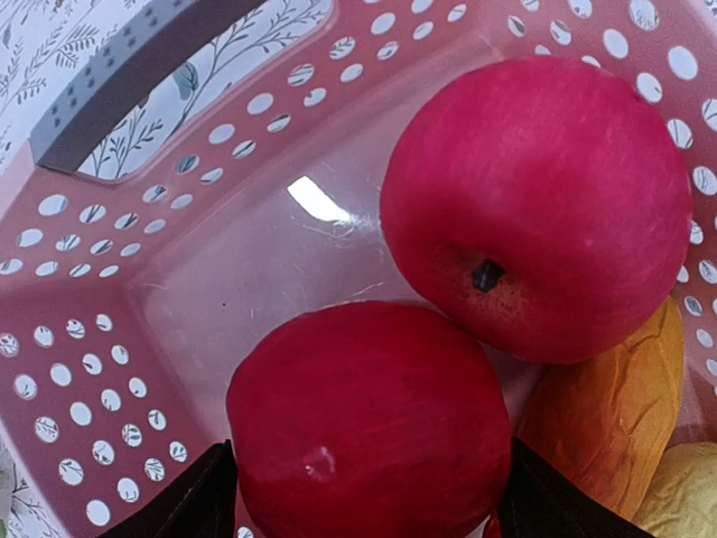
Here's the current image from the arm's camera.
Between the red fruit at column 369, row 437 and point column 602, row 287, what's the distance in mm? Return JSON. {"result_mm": 51}
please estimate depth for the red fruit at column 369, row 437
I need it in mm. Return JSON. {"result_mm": 65}
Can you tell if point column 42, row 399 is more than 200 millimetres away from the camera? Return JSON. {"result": false}
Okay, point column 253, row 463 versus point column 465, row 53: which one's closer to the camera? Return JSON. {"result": "point column 253, row 463"}
